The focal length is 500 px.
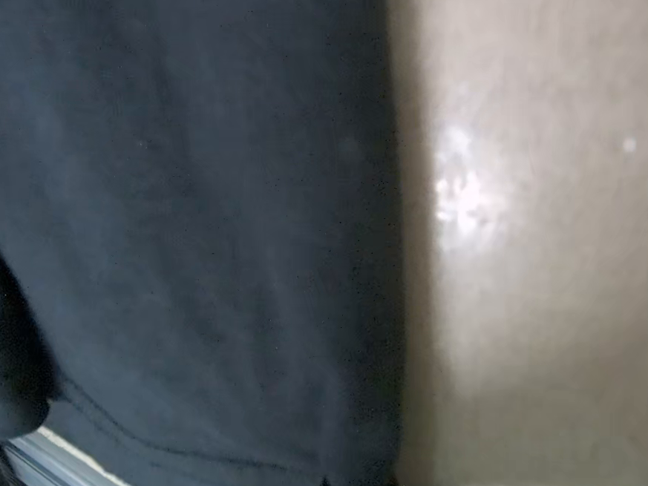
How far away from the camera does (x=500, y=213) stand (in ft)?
0.197

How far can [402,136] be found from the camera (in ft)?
0.201

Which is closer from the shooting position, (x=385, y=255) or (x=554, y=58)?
(x=554, y=58)

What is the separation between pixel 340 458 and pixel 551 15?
0.072 metres

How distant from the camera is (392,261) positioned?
7.2 cm

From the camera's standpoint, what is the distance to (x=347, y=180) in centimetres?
6.7

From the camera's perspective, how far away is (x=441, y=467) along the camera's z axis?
8.7cm

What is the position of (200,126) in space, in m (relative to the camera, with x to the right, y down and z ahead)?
(-0.017, -0.015, 0.068)

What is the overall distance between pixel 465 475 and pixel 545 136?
0.057 meters

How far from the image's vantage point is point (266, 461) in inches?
4.28

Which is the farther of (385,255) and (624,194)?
(385,255)

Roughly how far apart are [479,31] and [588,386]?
45 millimetres

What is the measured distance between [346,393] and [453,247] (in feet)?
0.105

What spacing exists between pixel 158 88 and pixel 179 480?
4.17 inches

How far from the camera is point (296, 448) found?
102 mm

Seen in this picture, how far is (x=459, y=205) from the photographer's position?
6.2 cm

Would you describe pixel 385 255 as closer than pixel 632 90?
No

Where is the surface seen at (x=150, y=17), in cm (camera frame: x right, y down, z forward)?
(-2.2, -2.7, 6.3)

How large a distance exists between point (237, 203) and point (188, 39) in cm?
2.2

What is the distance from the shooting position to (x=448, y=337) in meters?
0.074

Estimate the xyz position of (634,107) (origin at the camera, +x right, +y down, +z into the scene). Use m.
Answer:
(0.031, -0.013, 0.047)
